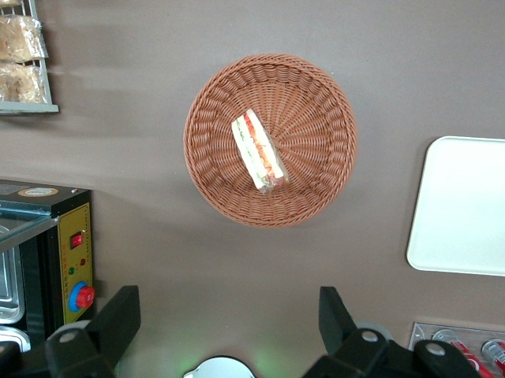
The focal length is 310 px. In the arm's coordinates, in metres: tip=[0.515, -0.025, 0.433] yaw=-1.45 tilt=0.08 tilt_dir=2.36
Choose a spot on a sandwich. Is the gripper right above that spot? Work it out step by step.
Sandwich: pixel (257, 154)
Where the gripper would land: (258, 184)
Gap right in the picture ≈ -0.003 m
Gap up in the picture ≈ 0.042 m
Picture right, in the arm's axes = (cos(yaw), sin(yaw)) = (cos(-1.45), sin(-1.45)) = (0.121, -0.993)
Picture up, in the arm's axes = (-sin(yaw), cos(yaw)) = (0.993, 0.121)
Move = gap right × picture right + gap up × picture up = -0.003 × (0.121, -0.993) + 0.042 × (0.993, 0.121) = (0.041, 0.008) m
Goal = tip + move = (0.515, -0.025) + (0.041, 0.008) = (0.556, -0.017) m
Length of the move = √(0.041² + 0.008²) = 0.042 m
Lined up (within 0.02 m)? 0.042 ≥ 0.02, so no
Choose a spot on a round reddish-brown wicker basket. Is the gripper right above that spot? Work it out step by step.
Round reddish-brown wicker basket: pixel (316, 190)
Where the gripper would land: (258, 184)
Gap right in the picture ≈ 0.101 m
Gap up in the picture ≈ -0.031 m
Picture right, in the arm's axes = (cos(yaw), sin(yaw)) = (cos(-1.45), sin(-1.45)) = (0.121, -0.993)
Picture up, in the arm's axes = (-sin(yaw), cos(yaw)) = (0.993, 0.121)
Move = gap right × picture right + gap up × picture up = 0.101 × (0.121, -0.993) + (-0.031) × (0.993, 0.121) = (-0.019, -0.104) m
Goal = tip + move = (0.515, -0.025) + (-0.019, -0.104) = (0.496, -0.129) m
Length of the move = √((-0.019)² + (-0.104)²) = 0.106 m
Lined up (within 0.02 m)? 0.106 ≥ 0.02, so no
